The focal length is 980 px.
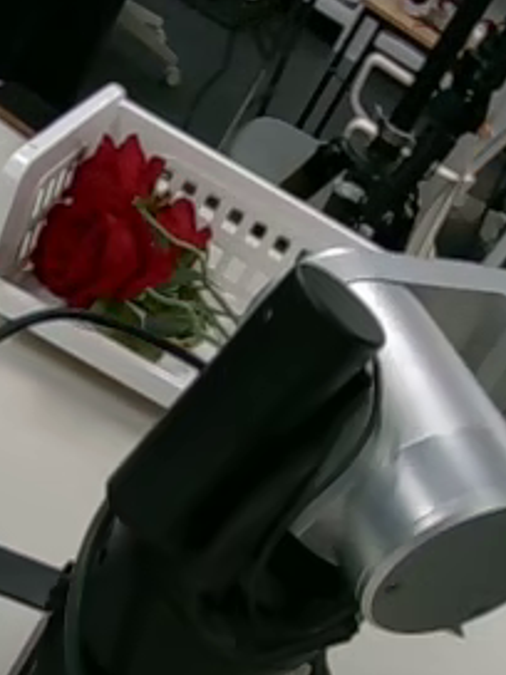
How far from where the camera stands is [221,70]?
3.940m

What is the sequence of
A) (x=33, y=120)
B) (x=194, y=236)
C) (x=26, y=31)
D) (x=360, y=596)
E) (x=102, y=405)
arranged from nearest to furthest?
(x=360, y=596)
(x=102, y=405)
(x=194, y=236)
(x=33, y=120)
(x=26, y=31)

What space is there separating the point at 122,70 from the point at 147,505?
3.665 meters

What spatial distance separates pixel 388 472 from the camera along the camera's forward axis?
27.7cm

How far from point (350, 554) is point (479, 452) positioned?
4.5 centimetres

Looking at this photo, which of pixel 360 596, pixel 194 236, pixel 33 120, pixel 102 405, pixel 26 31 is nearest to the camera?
pixel 360 596

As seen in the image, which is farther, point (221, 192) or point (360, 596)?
point (221, 192)

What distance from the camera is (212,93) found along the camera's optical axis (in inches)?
155.65

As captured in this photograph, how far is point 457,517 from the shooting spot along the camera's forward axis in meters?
0.263

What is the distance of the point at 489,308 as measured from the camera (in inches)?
14.34

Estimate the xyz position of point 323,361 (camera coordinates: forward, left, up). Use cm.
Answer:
(26.7, -1.8, -0.7)

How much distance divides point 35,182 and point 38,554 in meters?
0.305

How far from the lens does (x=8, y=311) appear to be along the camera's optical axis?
2.382 ft

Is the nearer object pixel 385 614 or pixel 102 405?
pixel 385 614

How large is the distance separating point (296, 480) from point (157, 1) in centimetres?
457.4

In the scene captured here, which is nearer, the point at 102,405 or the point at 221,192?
the point at 102,405

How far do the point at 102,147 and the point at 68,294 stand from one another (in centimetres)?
13.8

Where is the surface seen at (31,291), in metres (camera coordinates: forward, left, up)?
(0.787, 0.179, 0.037)

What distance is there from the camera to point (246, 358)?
27.7cm

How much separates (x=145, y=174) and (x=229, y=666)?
0.575m

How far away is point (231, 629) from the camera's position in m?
0.299

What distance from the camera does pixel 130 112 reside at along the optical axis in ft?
2.978

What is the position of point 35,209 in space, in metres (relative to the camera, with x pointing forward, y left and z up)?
(0.778, 0.171, 0.100)
